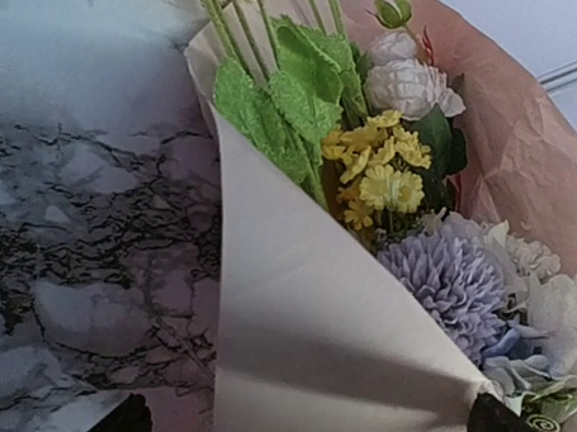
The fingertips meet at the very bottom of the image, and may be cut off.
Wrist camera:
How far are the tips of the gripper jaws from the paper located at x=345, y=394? Roughly 14 mm
